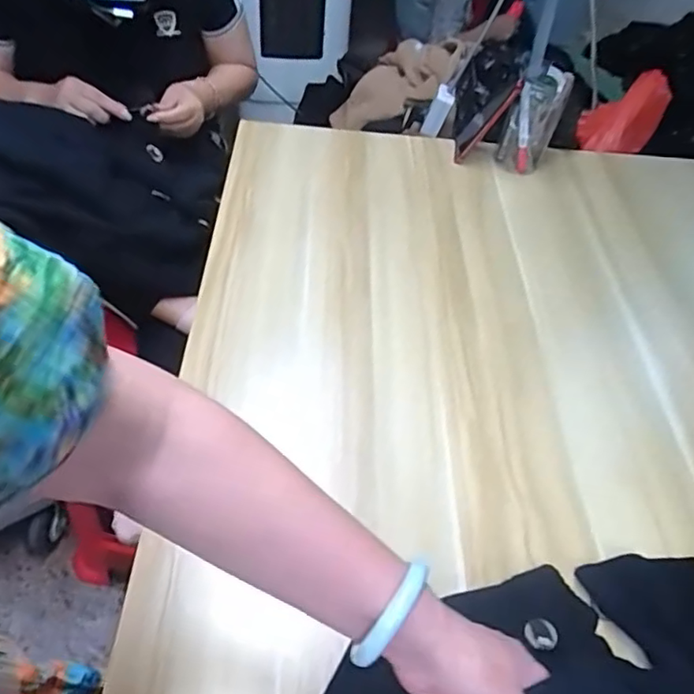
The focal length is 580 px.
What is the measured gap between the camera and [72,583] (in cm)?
116.3

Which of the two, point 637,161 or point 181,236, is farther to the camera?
point 637,161

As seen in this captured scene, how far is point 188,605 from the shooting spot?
652mm

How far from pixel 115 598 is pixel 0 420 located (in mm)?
1145

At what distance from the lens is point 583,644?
0.483 metres

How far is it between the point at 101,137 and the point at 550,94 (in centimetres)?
66.5

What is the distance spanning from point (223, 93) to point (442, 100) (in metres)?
0.396

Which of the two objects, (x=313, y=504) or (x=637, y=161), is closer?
(x=313, y=504)

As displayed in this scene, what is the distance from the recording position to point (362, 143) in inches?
40.23

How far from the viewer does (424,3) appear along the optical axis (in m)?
1.608

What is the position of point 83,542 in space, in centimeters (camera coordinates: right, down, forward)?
(-48.9, 36.3, 107.8)

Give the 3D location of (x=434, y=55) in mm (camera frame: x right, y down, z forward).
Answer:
(171, -572, 1137)

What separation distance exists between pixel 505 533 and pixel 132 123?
0.745 m

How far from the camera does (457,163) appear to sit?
998 mm

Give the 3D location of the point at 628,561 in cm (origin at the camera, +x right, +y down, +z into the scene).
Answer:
(27.6, 21.0, 56.8)

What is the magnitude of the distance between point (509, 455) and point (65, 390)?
1.707 feet

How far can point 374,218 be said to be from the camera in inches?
37.89

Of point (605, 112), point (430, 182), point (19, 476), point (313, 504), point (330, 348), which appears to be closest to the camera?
point (19, 476)

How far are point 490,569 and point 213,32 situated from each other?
2.990 feet

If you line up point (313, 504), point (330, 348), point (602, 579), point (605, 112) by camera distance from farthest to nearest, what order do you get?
point (605, 112)
point (330, 348)
point (602, 579)
point (313, 504)

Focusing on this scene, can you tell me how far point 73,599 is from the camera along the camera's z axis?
115.6 cm

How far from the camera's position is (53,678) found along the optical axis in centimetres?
48.3

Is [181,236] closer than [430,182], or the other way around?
[181,236]
